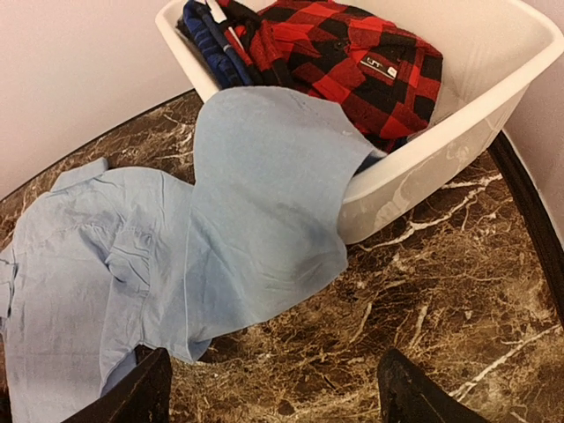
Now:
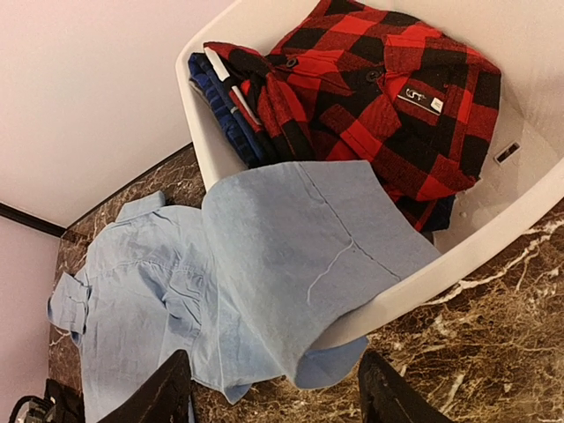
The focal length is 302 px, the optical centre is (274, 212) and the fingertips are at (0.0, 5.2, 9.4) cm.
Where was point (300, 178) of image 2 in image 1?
[292, 98]
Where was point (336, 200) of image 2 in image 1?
[323, 116]
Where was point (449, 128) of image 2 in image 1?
[403, 88]
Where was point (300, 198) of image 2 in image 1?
[295, 109]
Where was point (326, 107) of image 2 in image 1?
[298, 64]
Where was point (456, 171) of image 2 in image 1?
[412, 114]
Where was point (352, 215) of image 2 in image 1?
[339, 126]
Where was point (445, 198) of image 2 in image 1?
[403, 137]
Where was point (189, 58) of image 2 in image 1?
[185, 5]
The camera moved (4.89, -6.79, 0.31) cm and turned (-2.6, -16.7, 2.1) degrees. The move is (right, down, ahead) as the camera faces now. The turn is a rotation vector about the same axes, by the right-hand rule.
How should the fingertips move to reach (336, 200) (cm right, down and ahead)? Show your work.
In image 1: (323, 116)
Lens distortion: small
Without the rotation = (323, 116) rotated by (2.6, 16.7, -2.1) degrees = (418, 87)
Parallax in y = 87 - 200 = -113 px
Pixels from centre = 87 - 212 = -125 px
Depth = (focal length · move down - pixels from centre · move ahead) / parallax = (302 · (-6.79) - (-125) · 0.31) / (-113) = (-2050.58 - (-38.75)) / (-113) = -2011.83 / (-113) = 17.8 cm
Right of the camera = (x - centre x) · depth / focal length = (336 - 274) · 17.8 / 302 = 3.7 cm
Down from the camera = (y - centre y) · depth / focal length = (200 - 212) · 17.8 / 302 = -0.7 cm
Offset = (right, down, depth) - fingertips = (3.7, -0.7, 17.8) - (0.0, 5.2, 9.4) = (3.7, -5.9, 8.4) cm
If I closed now, would that point be between the fingertips? no
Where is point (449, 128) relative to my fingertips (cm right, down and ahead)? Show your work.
In image 1: (403, 88)
Lens distortion: too large to triangulate
Estimated depth ≈ 19.5 cm
Right of the camera ≈ 13.2 cm
Down from the camera ≈ -6.3 cm
Offset = (right, down, depth) - fingertips = (13.2, -6.3, 19.5) - (0.0, 5.2, 9.4) = (13.2, -11.5, 10.1) cm
If I closed now, would that point be between the fingertips? no
